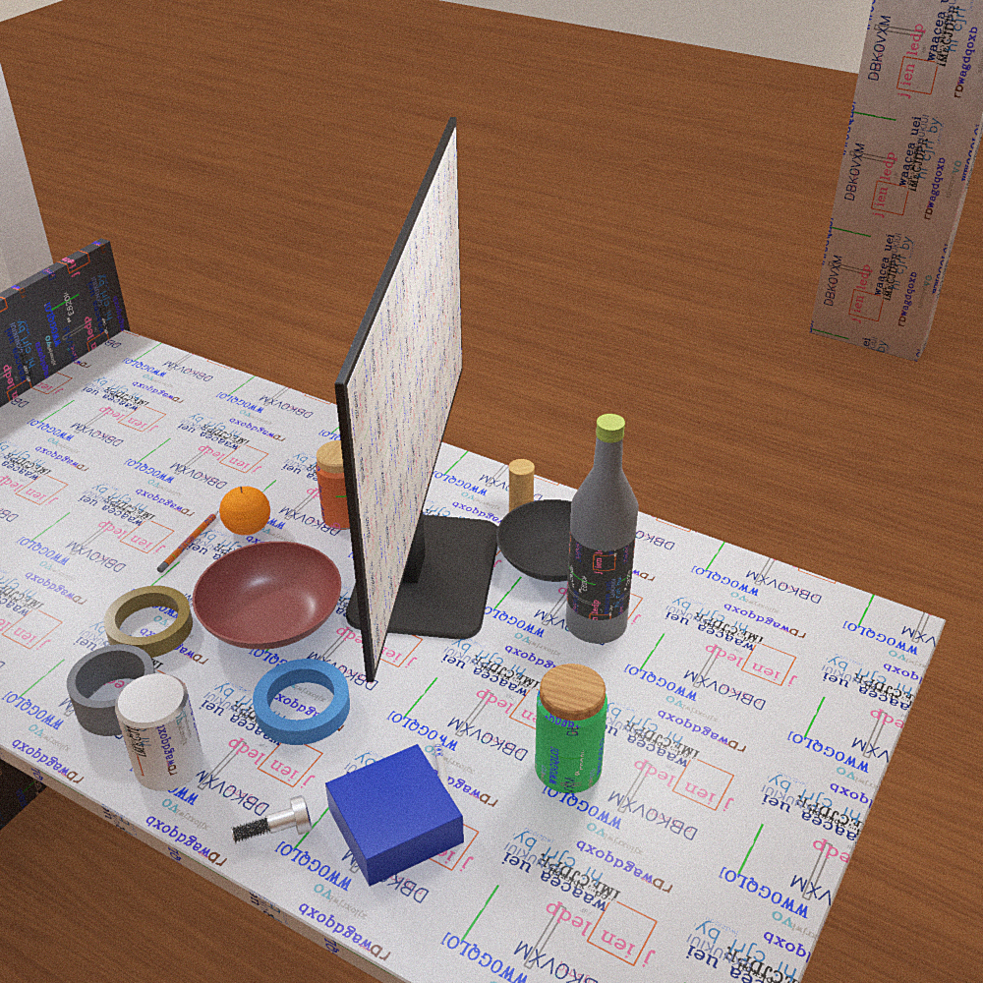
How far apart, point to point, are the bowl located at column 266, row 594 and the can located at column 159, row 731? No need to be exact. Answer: 0.3 meters
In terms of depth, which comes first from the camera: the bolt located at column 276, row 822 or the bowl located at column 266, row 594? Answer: the bolt
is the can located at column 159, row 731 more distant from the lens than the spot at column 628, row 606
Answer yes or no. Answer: no
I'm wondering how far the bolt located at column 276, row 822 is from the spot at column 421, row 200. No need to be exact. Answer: 0.7 meters
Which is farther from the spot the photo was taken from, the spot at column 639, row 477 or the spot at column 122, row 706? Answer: the spot at column 639, row 477
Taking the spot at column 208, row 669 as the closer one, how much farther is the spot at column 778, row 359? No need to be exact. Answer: 2.0 meters
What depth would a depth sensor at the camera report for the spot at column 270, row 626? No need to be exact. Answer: 1.4 meters
